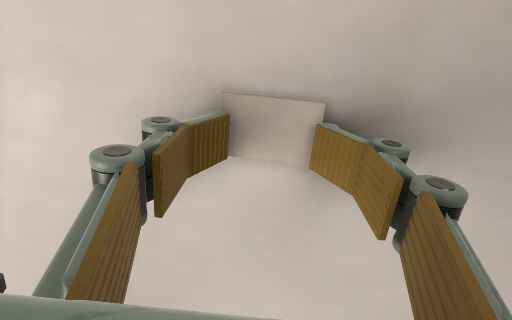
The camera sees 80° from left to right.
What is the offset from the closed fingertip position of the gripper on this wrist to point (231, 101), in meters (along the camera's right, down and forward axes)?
(-0.026, -0.029, 0.001)

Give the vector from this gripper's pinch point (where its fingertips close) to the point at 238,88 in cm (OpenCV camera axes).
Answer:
(-2.1, -3.8, 0.0)

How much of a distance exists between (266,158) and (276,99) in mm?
42

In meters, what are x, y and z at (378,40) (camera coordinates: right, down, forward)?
(0.074, -0.073, 0.186)

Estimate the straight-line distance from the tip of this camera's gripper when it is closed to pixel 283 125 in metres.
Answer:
0.017

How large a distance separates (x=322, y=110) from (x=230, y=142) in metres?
0.065

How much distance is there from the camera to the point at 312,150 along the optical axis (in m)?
0.205

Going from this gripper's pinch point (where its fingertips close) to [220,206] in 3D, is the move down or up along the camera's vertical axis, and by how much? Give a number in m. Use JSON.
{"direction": "down", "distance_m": 0.045}

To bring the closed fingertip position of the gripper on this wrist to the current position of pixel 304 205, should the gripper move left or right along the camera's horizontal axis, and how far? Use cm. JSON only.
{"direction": "right", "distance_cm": 2.6}

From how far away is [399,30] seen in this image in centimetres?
18.3

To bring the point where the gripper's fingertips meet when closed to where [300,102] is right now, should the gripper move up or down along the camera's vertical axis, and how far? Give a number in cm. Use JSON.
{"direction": "up", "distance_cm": 2.8}

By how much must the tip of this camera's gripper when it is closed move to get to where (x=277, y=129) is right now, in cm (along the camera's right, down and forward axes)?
(0.4, -1.1, 0.7)

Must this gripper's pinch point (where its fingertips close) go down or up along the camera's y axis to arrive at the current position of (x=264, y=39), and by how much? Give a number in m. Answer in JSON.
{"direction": "up", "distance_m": 0.065}

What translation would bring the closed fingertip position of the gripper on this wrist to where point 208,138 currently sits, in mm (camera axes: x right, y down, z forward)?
(-39, -4, -13)

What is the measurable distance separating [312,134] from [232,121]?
5.5 cm

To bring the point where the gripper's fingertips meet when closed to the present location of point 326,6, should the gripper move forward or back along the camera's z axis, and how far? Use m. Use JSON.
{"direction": "back", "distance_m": 0.020}

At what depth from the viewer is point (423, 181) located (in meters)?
0.126

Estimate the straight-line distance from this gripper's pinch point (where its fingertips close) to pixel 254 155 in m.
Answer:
0.019

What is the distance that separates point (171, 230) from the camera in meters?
0.244

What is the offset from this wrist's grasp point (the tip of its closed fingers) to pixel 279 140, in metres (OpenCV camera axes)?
(0.006, -0.004, 0.010)
